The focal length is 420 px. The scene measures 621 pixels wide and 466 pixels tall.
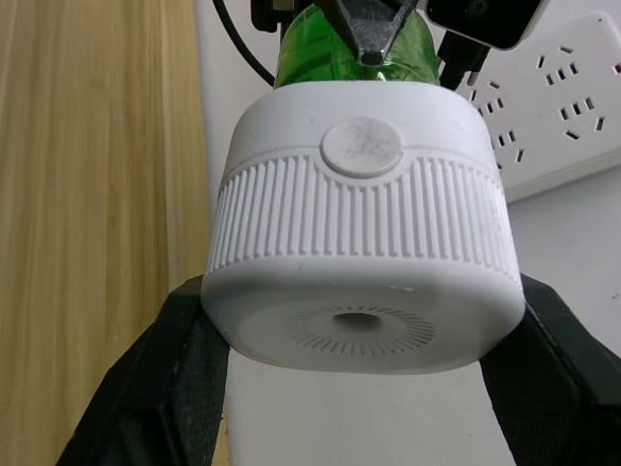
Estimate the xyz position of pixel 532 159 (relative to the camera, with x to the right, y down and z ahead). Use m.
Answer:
(0.133, -0.044, 0.245)

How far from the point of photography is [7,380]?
0.236 meters

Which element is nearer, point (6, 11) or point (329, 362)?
point (329, 362)

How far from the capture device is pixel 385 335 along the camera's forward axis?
0.263 ft

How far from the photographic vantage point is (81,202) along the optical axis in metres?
0.312

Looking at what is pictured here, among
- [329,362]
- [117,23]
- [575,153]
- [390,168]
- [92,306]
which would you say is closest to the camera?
[390,168]

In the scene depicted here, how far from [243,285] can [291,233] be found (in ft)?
0.036

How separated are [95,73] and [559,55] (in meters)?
0.363

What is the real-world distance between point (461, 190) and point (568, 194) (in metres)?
0.223

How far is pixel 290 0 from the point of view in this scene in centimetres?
13.9

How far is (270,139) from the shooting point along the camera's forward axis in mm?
73

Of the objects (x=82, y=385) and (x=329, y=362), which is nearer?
(x=329, y=362)

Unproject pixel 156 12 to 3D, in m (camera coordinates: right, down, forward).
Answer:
(-0.176, -0.253, 0.471)

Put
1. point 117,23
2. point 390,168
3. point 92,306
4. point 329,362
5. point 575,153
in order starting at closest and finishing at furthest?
point 390,168
point 329,362
point 575,153
point 92,306
point 117,23

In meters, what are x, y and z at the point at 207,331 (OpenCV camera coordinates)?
(-0.019, 0.019, 0.078)

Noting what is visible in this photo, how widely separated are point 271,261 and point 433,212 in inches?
1.01

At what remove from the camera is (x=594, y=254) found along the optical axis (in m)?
0.240

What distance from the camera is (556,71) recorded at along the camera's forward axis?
245 mm

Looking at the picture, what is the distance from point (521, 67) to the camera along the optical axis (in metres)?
0.257

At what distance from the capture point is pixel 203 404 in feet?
0.239

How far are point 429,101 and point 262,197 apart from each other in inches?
1.33
